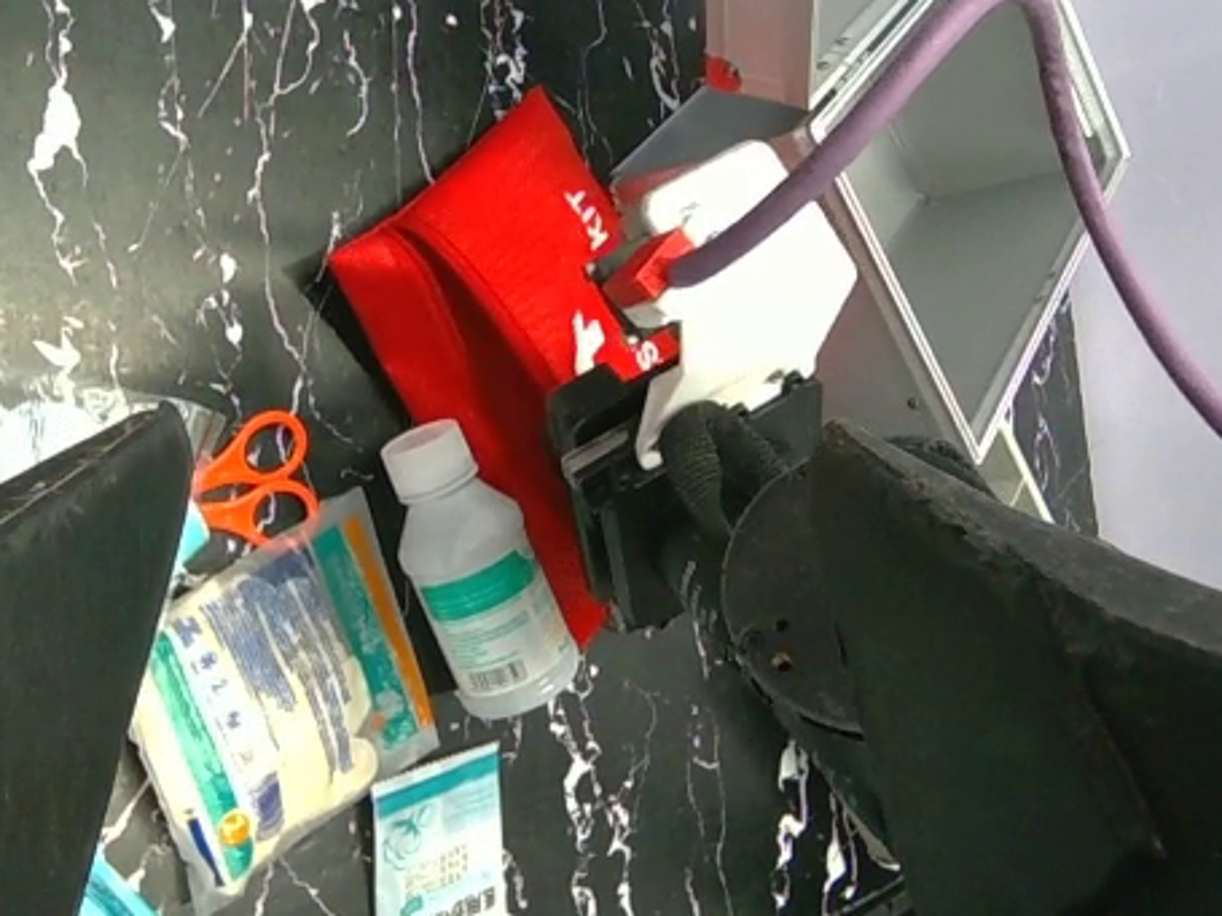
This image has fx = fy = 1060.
the red pouch at pixel (479, 304) distance to camera: 0.367 m
the white bottle at pixel (465, 554) distance to camera: 0.351 m
estimated width of the white bottle at pixel (465, 554): 0.041 m
